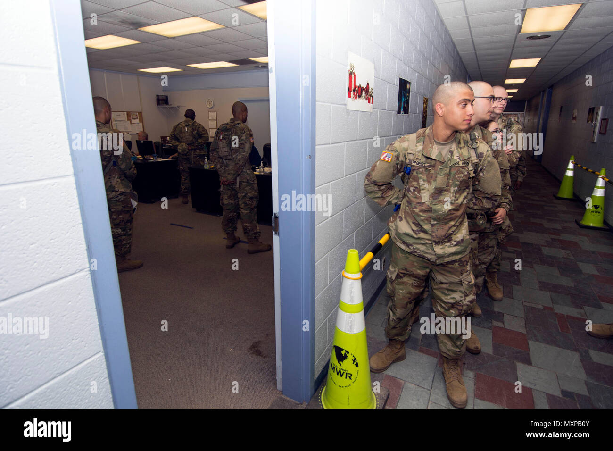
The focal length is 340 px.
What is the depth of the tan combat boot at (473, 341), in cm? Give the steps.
Edges: (472, 331), (474, 354)
Real size ≈ 15.2 cm
Size in pixels = √((474 - 472)² + (354 - 331)²) = 23 px
Depth = focal length × real size / size in pixels = 340 × 15.2 / 23 = 224.7 cm
